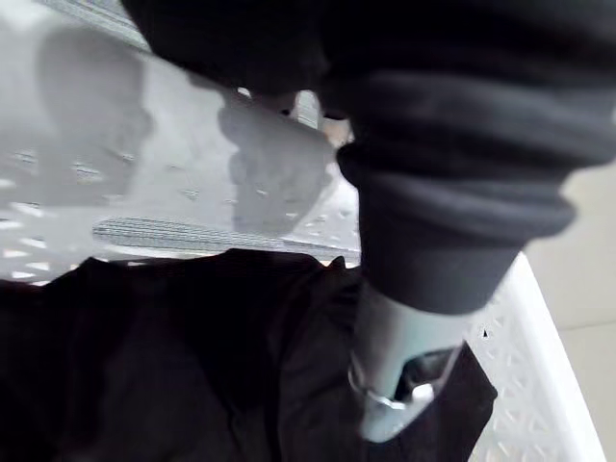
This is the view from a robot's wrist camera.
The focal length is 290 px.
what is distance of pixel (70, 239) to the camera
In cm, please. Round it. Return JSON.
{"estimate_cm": 9}
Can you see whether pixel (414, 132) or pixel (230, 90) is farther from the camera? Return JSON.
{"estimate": "pixel (230, 90)"}
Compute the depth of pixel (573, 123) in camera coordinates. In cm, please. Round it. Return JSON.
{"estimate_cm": 4}
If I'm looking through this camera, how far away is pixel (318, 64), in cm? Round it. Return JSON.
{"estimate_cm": 11}
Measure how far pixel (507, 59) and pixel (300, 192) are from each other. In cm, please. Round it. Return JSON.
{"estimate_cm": 11}
